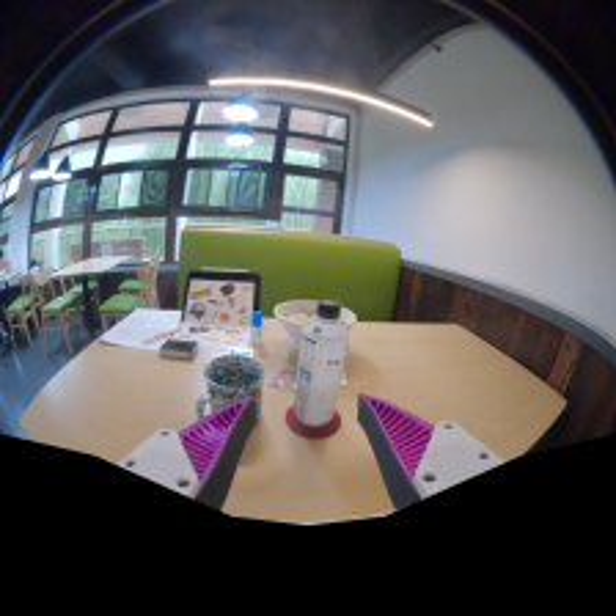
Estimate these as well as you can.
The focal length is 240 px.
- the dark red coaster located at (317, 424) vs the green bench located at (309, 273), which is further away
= green bench
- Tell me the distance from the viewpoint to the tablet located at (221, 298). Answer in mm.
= 718
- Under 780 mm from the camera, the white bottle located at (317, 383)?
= yes
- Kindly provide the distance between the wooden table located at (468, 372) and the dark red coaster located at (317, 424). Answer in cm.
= 47.0
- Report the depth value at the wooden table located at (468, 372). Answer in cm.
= 53.6
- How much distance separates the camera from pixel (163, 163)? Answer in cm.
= 223.5
